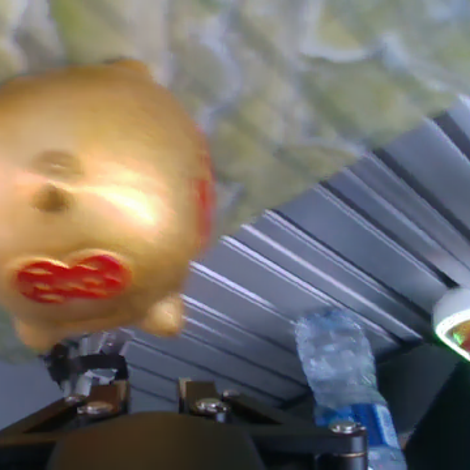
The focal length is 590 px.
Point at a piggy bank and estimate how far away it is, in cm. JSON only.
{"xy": [75, 191], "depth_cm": 24.0}
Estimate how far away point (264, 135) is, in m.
0.360
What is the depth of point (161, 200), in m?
0.257
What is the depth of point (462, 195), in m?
0.414
